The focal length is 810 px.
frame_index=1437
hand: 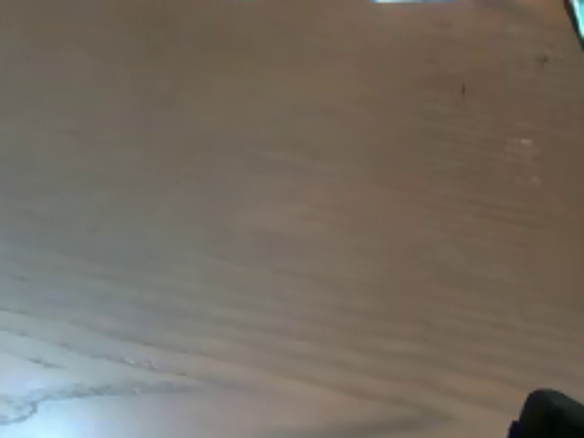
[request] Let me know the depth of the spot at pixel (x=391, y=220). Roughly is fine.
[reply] About 0.37 metres
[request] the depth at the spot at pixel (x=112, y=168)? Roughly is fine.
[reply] About 0.32 metres
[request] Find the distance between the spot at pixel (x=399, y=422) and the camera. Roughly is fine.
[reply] About 0.39 metres
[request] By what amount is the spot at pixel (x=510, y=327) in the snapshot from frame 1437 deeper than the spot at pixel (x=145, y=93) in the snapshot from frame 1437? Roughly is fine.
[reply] About 0.08 metres
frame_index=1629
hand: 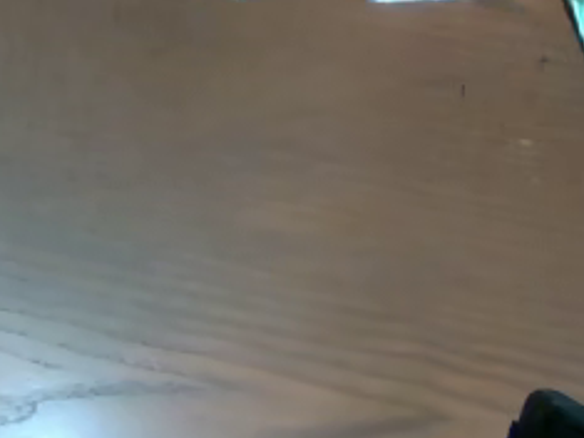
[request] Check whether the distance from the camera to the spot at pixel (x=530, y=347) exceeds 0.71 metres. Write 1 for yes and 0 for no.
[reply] 0
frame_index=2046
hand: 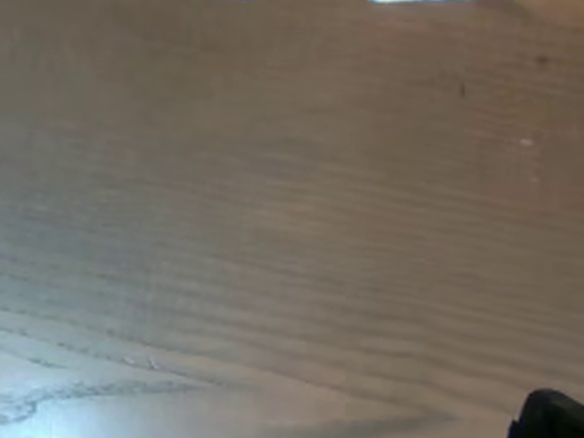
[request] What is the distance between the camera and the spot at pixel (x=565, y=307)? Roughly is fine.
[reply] About 0.40 metres
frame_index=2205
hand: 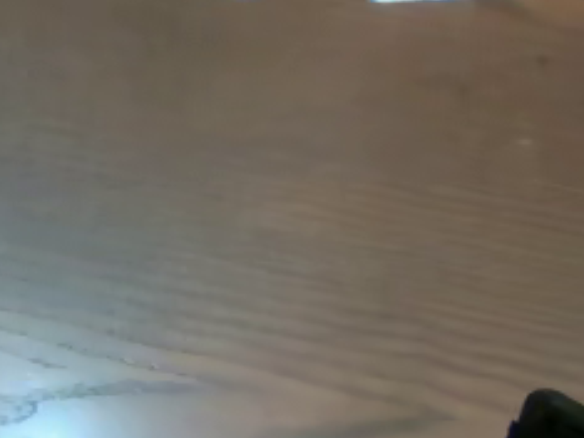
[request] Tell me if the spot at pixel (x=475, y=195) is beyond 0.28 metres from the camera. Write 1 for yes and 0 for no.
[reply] 1
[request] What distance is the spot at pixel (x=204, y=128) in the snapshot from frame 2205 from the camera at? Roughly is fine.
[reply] About 0.33 metres
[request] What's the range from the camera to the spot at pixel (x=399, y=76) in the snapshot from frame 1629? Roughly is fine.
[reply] About 0.35 metres
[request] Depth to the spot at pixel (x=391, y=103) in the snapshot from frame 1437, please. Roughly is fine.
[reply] About 0.35 metres
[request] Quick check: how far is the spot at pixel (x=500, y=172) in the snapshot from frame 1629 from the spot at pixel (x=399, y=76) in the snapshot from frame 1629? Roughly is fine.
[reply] About 0.06 metres
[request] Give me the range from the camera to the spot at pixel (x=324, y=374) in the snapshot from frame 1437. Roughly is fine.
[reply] About 0.37 metres
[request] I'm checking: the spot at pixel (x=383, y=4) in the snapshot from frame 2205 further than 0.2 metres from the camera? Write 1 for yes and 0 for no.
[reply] 1
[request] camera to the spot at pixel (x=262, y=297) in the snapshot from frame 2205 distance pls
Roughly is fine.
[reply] About 0.35 metres
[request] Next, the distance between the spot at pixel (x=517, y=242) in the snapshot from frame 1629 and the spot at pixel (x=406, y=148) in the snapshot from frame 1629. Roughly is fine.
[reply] About 0.07 metres
